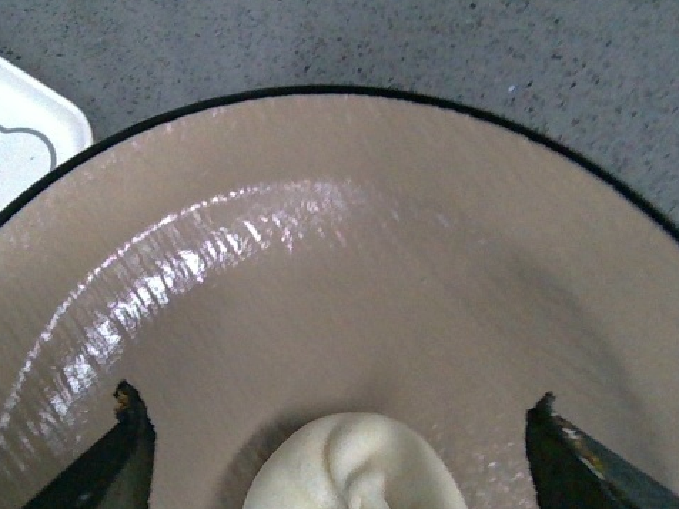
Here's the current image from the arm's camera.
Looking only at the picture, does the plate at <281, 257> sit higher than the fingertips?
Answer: yes
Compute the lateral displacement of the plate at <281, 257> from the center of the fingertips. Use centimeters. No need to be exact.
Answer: left: 1cm
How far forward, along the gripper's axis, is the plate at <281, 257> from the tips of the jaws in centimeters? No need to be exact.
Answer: 8cm
